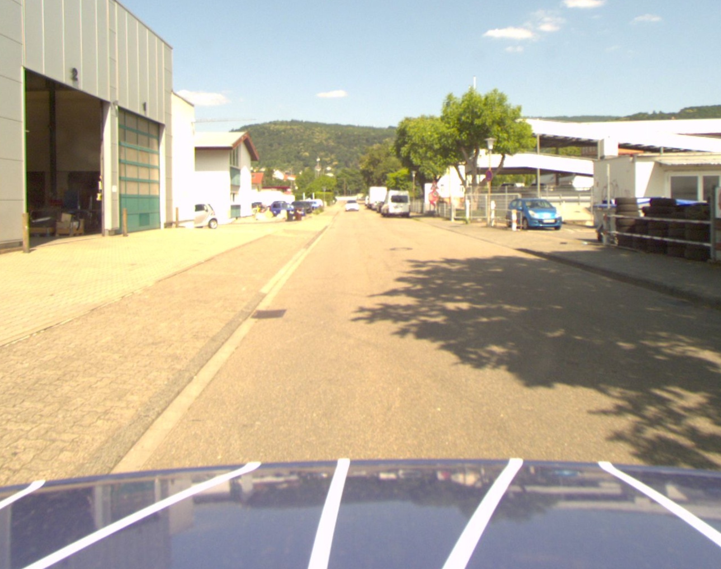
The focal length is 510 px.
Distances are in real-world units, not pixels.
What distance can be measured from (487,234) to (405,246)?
6.75m

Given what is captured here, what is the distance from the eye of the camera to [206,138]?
35593 millimetres

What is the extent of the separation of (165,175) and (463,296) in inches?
710

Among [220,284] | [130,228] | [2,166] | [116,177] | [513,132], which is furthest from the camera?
[513,132]

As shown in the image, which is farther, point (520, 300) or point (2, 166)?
point (2, 166)

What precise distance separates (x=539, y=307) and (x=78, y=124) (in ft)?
76.6

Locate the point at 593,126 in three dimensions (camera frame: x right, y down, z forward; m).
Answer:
(19.97, -13.62, 42.65)

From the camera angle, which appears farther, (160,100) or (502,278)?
(160,100)

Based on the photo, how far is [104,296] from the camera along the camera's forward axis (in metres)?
8.54

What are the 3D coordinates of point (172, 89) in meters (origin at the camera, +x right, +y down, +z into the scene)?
(-8.86, -9.13, 22.56)

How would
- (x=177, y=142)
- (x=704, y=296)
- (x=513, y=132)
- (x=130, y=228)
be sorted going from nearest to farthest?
1. (x=704, y=296)
2. (x=130, y=228)
3. (x=177, y=142)
4. (x=513, y=132)

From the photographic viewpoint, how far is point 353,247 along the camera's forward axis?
17649 millimetres

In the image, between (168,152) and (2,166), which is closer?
(2,166)

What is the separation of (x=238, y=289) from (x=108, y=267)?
4.04m

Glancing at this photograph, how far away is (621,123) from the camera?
4626 cm

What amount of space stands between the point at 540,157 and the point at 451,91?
10.9 meters

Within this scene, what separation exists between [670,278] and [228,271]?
9.02 metres

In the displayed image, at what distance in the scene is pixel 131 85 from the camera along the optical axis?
18.3 m

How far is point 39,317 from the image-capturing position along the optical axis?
22.7 ft

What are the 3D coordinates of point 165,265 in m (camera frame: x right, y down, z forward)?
(-4.69, -0.49, 12.19)

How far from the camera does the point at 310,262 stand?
45.2 ft

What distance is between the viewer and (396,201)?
43.3m

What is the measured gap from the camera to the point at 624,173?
74.9 ft
